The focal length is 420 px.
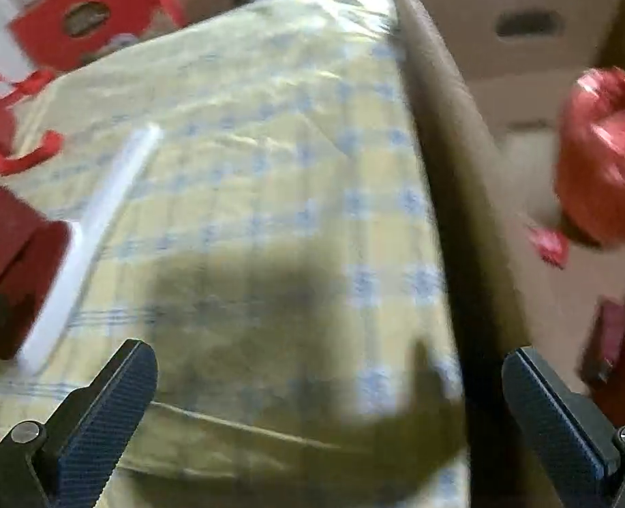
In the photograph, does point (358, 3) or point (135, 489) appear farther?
point (358, 3)

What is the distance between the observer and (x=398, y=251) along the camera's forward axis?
0.642ft

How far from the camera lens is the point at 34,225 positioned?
0.876 ft

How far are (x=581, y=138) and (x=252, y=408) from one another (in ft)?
0.73

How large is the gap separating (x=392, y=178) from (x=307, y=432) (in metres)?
0.13

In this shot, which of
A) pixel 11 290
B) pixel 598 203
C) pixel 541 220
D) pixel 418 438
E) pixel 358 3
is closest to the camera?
pixel 418 438

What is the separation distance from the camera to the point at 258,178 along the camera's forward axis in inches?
9.72

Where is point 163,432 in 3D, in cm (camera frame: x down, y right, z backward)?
(8.5, -7.1, -17.8)

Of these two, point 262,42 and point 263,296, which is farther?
point 262,42

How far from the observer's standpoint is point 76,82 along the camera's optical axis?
0.41 metres

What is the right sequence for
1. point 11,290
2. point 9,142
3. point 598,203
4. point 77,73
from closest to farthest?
point 598,203 < point 11,290 < point 9,142 < point 77,73

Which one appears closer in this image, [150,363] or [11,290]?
[150,363]

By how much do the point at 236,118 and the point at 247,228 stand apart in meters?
0.10

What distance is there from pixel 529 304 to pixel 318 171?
142 mm

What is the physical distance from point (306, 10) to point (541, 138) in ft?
0.77

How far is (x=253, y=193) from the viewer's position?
242 mm

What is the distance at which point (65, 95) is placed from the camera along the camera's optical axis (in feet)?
1.33

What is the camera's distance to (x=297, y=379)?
0.18 meters

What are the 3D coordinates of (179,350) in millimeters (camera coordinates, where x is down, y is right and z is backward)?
(49, -67, -201)

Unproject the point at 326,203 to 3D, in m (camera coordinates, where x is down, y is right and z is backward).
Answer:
(-0.027, 0.007, -0.222)

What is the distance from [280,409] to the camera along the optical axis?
17.0cm

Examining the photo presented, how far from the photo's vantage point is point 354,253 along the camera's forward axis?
0.20 metres

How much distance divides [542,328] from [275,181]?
0.550 ft
